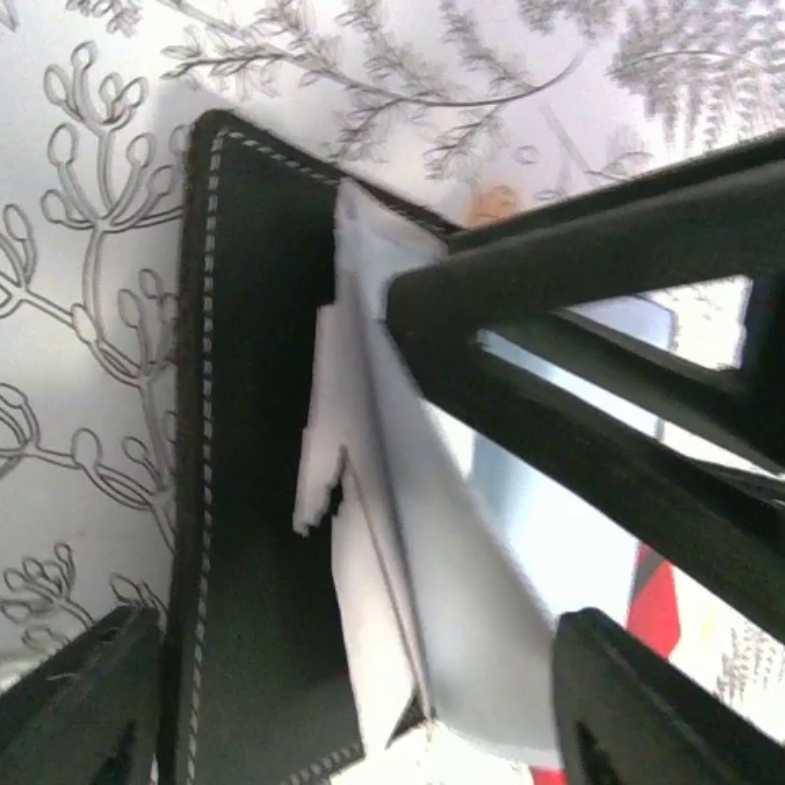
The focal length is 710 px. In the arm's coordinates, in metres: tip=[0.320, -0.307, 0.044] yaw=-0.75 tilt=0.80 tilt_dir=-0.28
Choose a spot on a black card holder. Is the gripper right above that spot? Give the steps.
Black card holder: pixel (260, 726)
Spot straight below the gripper: (254, 593)
Error right in the image ≈ 0.001 m
Error up in the image ≈ -0.023 m
Image right, in the arm's axes = (cos(yaw), sin(yaw)) = (cos(-0.75), sin(-0.75)) = (0.732, -0.682)
Image up, in the arm's axes = (-sin(yaw), cos(yaw)) = (0.682, 0.732)
Move = error right · image right + error up · image up = 0.001 · (0.732, -0.682) + (-0.023) · (0.682, 0.732) = (-0.015, -0.018) m
New position = tip + move = (0.320, -0.307) + (-0.015, -0.018) = (0.305, -0.325) m
Distance to move = √((-0.015)² + (-0.018)²) = 0.023 m
Lined up (within 0.02 m)? 0.023 ≥ 0.02, so no
